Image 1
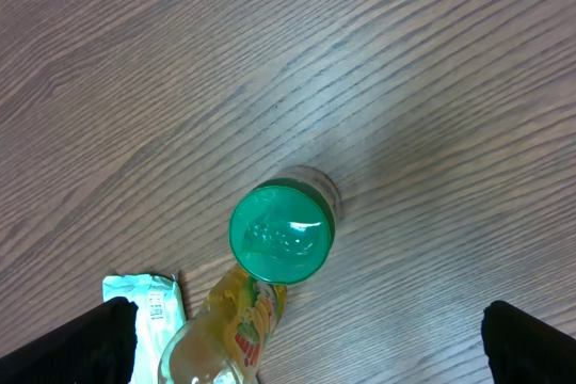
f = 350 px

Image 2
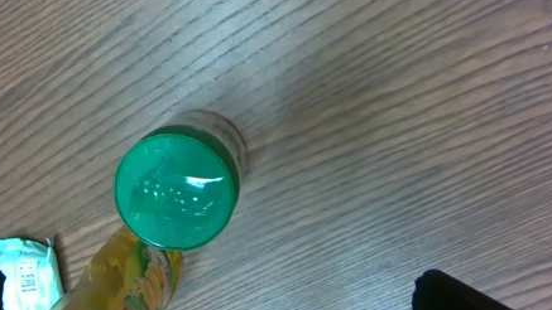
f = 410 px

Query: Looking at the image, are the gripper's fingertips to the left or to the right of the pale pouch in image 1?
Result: Right
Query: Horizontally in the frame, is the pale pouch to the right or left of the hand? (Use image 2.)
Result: Left
